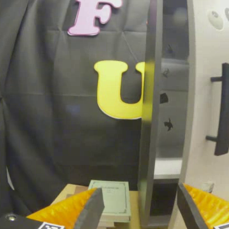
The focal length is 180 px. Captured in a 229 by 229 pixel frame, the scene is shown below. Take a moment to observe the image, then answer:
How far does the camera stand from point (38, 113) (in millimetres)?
888

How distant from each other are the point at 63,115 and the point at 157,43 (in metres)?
0.663

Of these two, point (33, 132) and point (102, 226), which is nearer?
point (102, 226)

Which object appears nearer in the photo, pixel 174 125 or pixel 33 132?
pixel 174 125

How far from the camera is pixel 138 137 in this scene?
875mm

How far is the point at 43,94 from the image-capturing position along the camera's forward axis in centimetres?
88.2

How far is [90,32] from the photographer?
88.5 cm

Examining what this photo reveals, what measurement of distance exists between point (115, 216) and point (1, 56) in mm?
1028

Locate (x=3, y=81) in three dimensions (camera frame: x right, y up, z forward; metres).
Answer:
(-0.644, 0.191, 0.841)

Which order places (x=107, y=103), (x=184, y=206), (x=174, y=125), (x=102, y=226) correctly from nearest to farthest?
(x=184, y=206), (x=102, y=226), (x=174, y=125), (x=107, y=103)

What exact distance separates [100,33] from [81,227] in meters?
0.990

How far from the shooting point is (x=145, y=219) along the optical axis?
1.441 feet

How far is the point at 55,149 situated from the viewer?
905 millimetres

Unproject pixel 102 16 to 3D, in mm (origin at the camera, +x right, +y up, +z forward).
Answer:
(-94, 651, 880)

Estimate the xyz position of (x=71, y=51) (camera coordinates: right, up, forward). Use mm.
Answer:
(-246, 385, 882)

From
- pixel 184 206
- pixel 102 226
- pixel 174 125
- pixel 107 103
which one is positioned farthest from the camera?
pixel 107 103

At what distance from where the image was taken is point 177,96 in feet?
2.205

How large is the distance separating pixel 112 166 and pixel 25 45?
3.050 ft

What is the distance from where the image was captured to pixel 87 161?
0.900 metres

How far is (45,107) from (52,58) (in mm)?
300

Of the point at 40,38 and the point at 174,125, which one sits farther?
the point at 40,38

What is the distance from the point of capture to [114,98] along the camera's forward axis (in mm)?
862

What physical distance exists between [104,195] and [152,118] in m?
0.473
